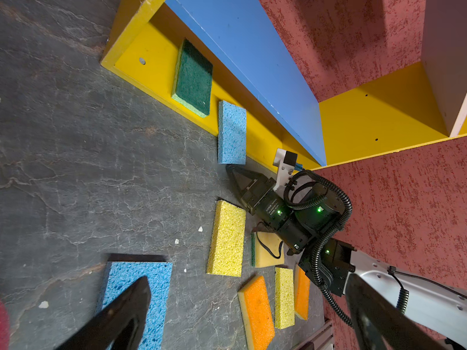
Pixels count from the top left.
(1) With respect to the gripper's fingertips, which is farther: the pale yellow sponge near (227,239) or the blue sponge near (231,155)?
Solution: the blue sponge
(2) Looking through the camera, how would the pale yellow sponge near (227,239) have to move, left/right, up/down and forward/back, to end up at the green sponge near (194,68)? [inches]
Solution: left by 2.3 inches, then up by 11.5 inches, then back by 0.2 inches
